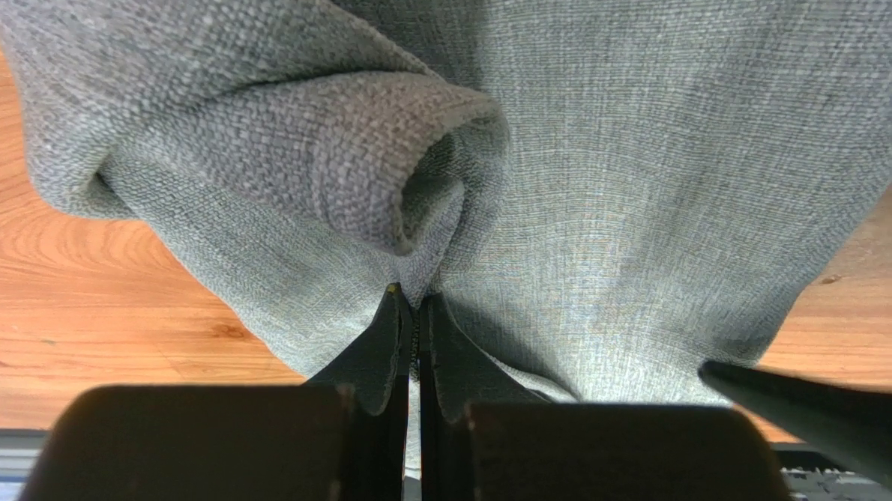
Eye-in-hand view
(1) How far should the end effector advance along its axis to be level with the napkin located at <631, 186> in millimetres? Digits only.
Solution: 9
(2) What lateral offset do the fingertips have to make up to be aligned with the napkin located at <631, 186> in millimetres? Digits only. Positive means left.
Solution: -55
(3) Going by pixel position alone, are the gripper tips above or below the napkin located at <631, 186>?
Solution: below
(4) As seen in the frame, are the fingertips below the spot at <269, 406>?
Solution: no
